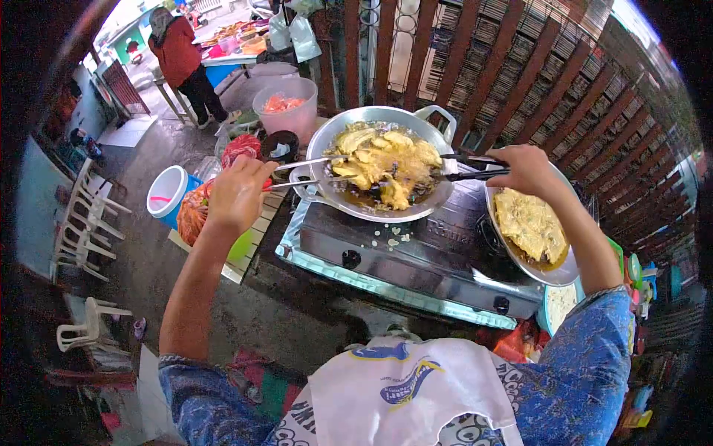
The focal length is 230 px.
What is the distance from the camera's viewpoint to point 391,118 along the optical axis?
548 millimetres

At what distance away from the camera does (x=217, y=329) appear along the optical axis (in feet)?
3.800

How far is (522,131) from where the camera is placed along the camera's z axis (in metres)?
1.048

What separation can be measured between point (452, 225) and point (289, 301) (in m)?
1.014

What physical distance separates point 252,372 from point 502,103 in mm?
2169

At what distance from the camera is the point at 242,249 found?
32.64 inches

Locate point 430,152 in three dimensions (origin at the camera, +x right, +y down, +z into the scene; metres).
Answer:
(0.155, -0.188, 0.507)

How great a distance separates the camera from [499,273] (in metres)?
0.506

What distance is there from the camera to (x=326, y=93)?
121.9 cm

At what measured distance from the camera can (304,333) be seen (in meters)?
1.159

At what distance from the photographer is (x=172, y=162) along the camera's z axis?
177.0cm

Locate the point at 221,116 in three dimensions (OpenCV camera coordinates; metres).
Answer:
(-1.344, -1.076, 1.628)

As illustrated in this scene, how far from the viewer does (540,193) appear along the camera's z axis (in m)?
0.251

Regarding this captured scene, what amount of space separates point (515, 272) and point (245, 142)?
115.3cm

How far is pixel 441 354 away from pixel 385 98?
134.1 centimetres

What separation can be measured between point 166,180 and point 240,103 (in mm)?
1604

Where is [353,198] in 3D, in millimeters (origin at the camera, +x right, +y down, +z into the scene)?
(-24, -67, 464)
